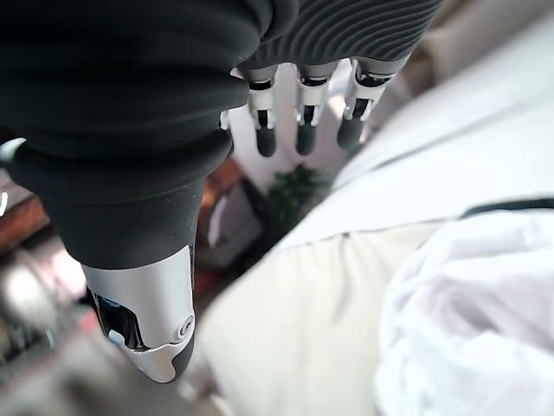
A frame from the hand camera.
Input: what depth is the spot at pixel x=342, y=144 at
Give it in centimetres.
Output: About 15.6 centimetres.
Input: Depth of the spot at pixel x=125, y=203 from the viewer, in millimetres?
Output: About 60 millimetres.
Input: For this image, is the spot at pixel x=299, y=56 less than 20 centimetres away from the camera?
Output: Yes.
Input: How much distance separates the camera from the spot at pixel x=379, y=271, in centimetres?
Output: About 44.7 centimetres.
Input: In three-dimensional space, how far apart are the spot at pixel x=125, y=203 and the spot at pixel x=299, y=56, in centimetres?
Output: About 6.5 centimetres.
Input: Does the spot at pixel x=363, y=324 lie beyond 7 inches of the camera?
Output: Yes.
